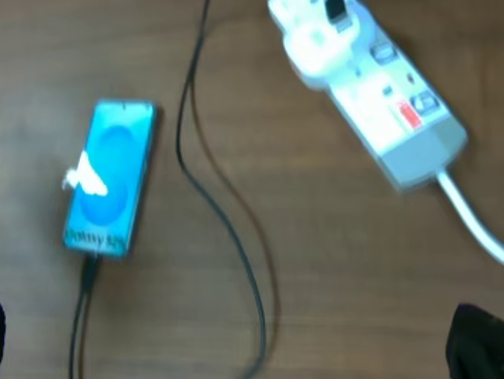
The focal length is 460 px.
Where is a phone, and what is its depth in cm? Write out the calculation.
Pixel: (108, 173)
Edges: (90, 251), (122, 101)
Apparent span = sqrt((122 - 90)**2 + (251 - 101)**2) = 153 px
Physical span ~ 14.5 cm
Distance from the camera = focal length * physical span / apparent span = 460 * 14.5 / 153 = 43.6 cm
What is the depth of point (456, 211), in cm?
34.8
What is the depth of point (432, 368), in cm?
32.5
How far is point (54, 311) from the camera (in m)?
0.42
